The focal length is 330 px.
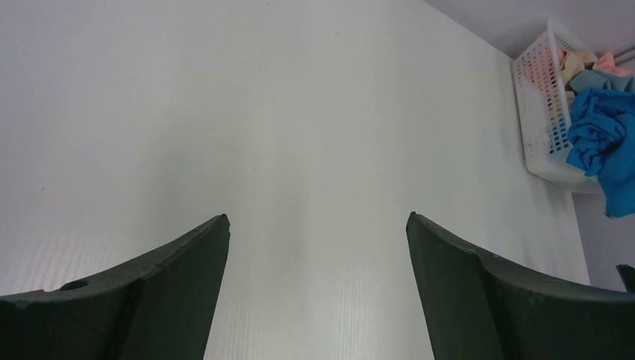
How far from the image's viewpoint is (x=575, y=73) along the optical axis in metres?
0.62

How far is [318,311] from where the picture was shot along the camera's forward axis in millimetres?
344

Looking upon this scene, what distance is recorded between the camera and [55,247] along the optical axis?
0.24m

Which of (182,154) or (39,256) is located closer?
(39,256)

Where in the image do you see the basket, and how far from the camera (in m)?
(539,120), 0.629 m

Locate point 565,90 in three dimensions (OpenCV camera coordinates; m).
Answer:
(0.469, -0.176, 0.620)

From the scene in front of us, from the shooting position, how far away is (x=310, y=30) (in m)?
0.44

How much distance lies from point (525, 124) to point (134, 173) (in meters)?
0.71

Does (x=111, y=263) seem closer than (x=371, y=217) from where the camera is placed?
Yes

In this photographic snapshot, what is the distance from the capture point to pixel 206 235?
0.383 feet

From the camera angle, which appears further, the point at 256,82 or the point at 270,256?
the point at 256,82

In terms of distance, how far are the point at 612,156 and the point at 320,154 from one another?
499 millimetres

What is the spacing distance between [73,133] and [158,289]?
0.855 feet

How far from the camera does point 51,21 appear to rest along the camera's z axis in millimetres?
283

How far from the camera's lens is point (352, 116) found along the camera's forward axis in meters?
0.44

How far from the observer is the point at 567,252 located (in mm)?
656

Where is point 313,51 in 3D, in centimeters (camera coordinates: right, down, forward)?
(-1.3, -17.4, 43.4)

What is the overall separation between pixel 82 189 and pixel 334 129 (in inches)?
10.70
